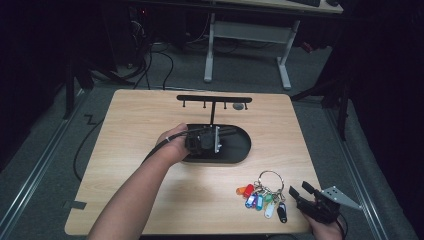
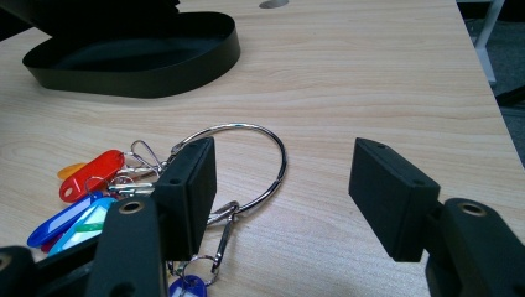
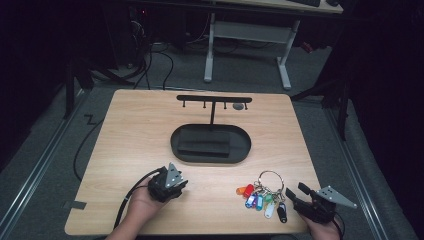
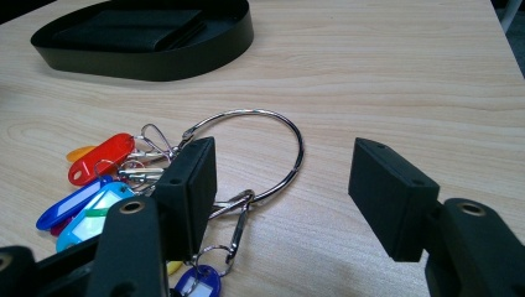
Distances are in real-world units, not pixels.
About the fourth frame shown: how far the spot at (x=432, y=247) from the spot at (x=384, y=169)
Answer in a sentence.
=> My estimate is 2.4 cm.
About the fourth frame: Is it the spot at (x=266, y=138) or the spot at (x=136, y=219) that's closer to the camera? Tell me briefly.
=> The spot at (x=136, y=219), it seems.
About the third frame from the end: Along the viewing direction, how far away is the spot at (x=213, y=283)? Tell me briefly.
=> Roughly 13.1 cm.
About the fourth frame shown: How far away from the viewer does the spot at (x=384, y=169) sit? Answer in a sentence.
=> It's roughly 8.0 cm from the lens.
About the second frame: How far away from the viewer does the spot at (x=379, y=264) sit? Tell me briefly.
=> 12.5 cm.
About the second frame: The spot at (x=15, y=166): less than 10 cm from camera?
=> No
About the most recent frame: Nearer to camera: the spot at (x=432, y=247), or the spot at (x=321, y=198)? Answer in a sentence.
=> The spot at (x=432, y=247) is closer.
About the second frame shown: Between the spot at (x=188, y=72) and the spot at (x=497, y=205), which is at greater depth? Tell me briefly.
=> The spot at (x=188, y=72).
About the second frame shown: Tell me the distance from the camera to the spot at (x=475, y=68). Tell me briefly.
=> Roughly 22.5 cm from the viewpoint.
